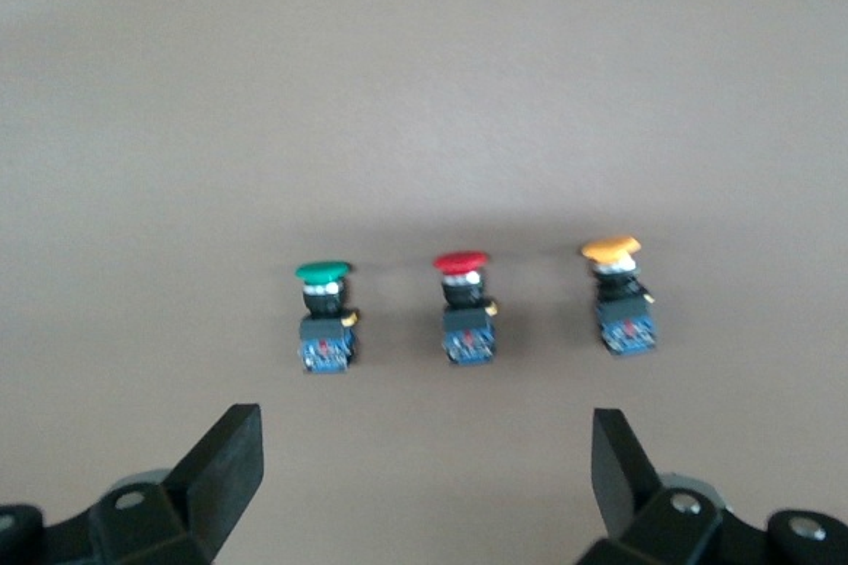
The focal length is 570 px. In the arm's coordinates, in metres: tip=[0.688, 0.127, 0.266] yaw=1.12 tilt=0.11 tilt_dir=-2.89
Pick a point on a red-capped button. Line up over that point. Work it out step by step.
Red-capped button: at (455, 262)
Where the gripper would land: (475, 290)
Error right in the image ≈ -0.014 m
Error up in the image ≈ 0.020 m
Image right, in the arm's axes = (cos(yaw), sin(yaw)) = (cos(1.12), sin(1.12)) = (0.436, 0.900)
Image up, in the arm's axes = (-sin(yaw), cos(yaw)) = (-0.900, 0.436)
Move = error right × image right + error up × image up = -0.014 × (0.436, 0.900) + 0.020 × (-0.900, 0.436) = (-0.024, -0.004) m
New position = tip + move = (0.688, 0.127) + (-0.024, -0.004) = (0.664, 0.123) m
Distance to move = √((-0.024)² + (-0.004)²) = 0.024 m
Lined up before the move (within 0.02 m)? 0.024 ≥ 0.02, so no
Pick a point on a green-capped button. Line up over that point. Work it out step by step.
Green-capped button: at (315, 273)
Where the gripper would land: (475, 290)
Error right in the image ≈ -0.115 m
Error up in the image ≈ 0.012 m
Image right, in the arm's axes = (cos(yaw), sin(yaw)) = (cos(1.12), sin(1.12)) = (0.436, 0.900)
Image up, in the arm's axes = (-sin(yaw), cos(yaw)) = (-0.900, 0.436)
Move = error right × image right + error up × image up = -0.115 × (0.436, 0.900) + 0.012 × (-0.900, 0.436) = (-0.061, -0.098) m
New position = tip + move = (0.688, 0.127) + (-0.061, -0.098) = (0.627, 0.029) m
Distance to move = √((-0.061)² + (-0.098)²) = 0.115 m
Lined up before the move (within 0.02 m)? 0.115 ≥ 0.02, so no
